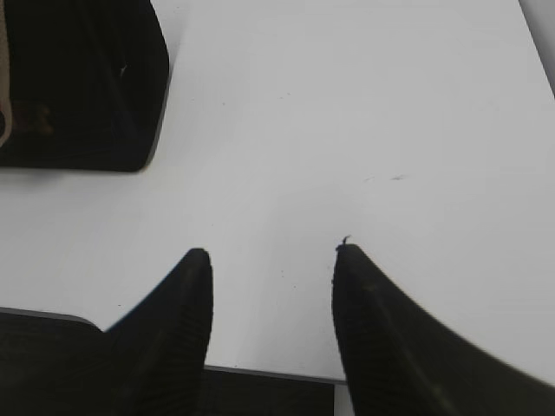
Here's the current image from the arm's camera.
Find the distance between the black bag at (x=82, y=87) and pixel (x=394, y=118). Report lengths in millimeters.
292 millimeters
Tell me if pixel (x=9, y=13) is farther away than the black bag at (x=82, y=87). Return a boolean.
false
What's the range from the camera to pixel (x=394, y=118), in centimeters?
44.1 centimeters
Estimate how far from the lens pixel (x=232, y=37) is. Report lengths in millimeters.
499 millimeters
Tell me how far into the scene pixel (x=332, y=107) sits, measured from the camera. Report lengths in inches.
17.6 inches
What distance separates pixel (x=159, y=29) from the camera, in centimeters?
43.3 centimeters
